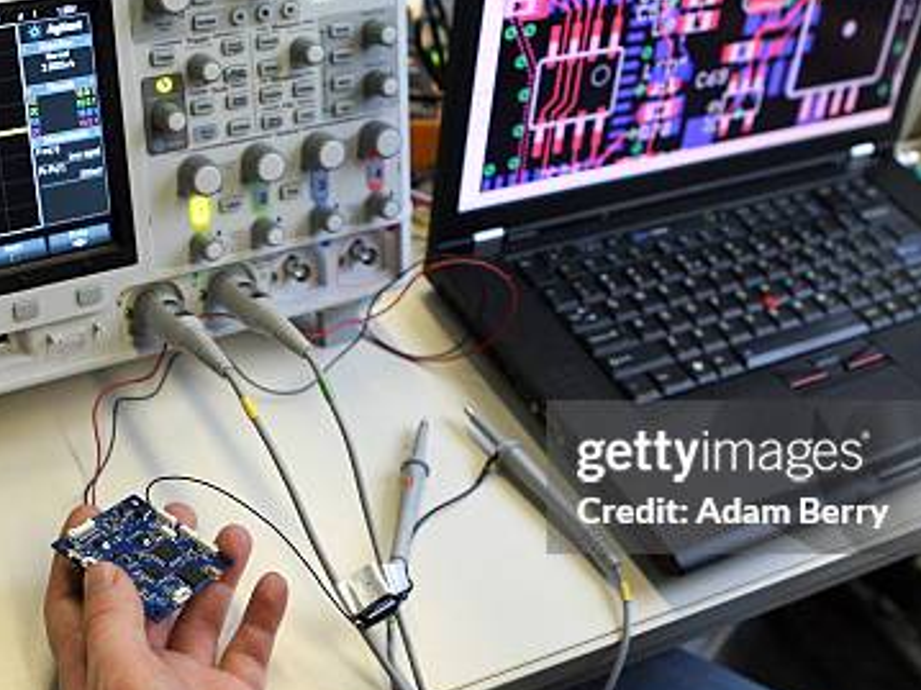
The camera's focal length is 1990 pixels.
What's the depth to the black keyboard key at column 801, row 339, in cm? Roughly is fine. Roughly 118 centimeters
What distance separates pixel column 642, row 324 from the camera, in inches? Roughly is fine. Roughly 46 inches
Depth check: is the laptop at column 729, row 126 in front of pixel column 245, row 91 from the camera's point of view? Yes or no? No
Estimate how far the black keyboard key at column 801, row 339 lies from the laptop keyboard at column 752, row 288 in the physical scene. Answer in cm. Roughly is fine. Roughly 5 centimeters
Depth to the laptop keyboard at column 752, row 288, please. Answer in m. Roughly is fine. Roughly 1.21 meters
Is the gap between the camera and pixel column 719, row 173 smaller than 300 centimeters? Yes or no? Yes
